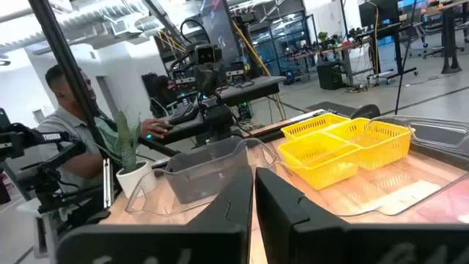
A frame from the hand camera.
Prompt: Is the gripper currently to the right of the small yellow basket seen at 382,146, so that it must move left?
Response: No.

Prompt: How much approach distance remains between the fingertips and the small yellow basket seen at 382,146? I need it in centimeters. Leave out the unit.
Response: 30.9

